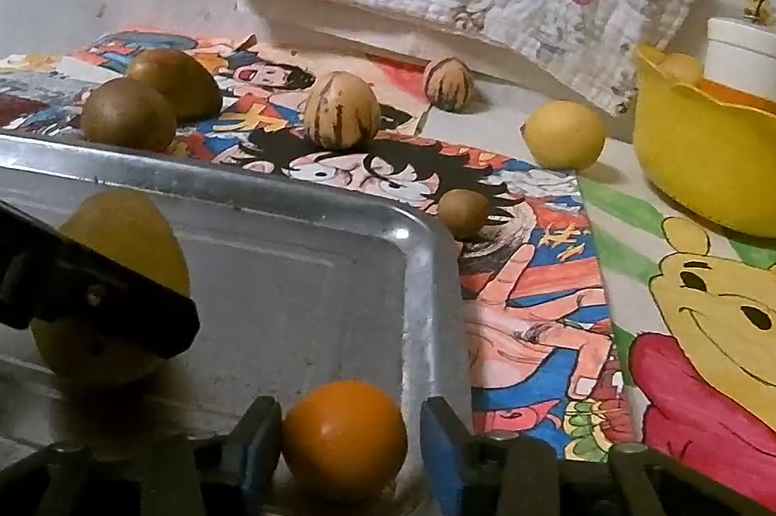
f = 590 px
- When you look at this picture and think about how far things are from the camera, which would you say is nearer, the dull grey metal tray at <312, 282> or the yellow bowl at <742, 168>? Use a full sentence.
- Of the dull grey metal tray at <312, 282> and the yellow bowl at <742, 168>, the one in front from the camera's view is the dull grey metal tray.
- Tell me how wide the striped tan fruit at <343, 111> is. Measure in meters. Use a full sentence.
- A grasp on the striped tan fruit at <343, 111> requires a jaw opening of about 0.051m.
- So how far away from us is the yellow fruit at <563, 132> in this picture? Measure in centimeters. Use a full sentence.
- Measured from the camera, the yellow fruit at <563, 132> is 41.1cm away.
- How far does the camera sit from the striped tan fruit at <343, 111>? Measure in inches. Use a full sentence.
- The striped tan fruit at <343, 111> has a depth from the camera of 14.9in.
